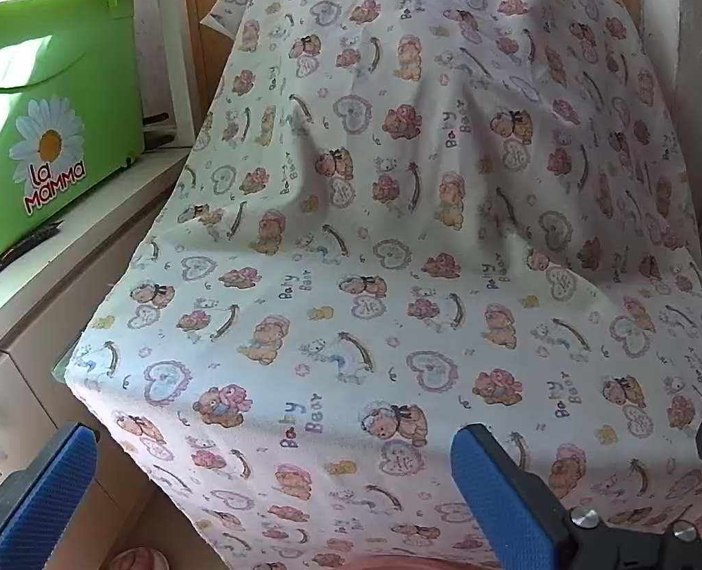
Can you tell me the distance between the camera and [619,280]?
35.4 centimetres

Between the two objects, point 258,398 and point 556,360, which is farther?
point 556,360

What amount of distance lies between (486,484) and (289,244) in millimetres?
312

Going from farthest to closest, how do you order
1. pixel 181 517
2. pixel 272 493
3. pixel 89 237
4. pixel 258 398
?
pixel 181 517
pixel 89 237
pixel 272 493
pixel 258 398

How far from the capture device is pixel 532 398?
243 mm

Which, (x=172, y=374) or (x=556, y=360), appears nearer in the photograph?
(x=172, y=374)

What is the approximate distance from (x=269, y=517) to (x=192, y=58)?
0.568m

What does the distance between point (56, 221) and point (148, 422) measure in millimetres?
298

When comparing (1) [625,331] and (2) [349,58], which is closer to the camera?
(1) [625,331]

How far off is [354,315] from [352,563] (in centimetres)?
23.7

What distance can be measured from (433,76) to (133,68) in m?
0.393

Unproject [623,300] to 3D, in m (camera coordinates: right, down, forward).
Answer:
(0.253, 0.010, 0.331)

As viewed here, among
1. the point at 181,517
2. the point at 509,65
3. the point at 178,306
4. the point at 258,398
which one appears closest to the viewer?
the point at 258,398

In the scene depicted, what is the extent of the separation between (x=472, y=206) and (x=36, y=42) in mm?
434

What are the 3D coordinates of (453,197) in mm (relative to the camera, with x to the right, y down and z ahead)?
(89, -74, 350)

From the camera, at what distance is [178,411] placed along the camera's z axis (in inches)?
8.90

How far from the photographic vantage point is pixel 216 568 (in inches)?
18.79

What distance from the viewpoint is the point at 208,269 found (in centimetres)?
34.5

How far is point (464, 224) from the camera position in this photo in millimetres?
352

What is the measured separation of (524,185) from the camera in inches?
13.67

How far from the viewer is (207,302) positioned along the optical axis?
12.16 inches

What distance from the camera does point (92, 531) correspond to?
396 millimetres

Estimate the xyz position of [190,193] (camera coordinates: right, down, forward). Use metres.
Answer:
(-0.170, -0.101, 0.427)
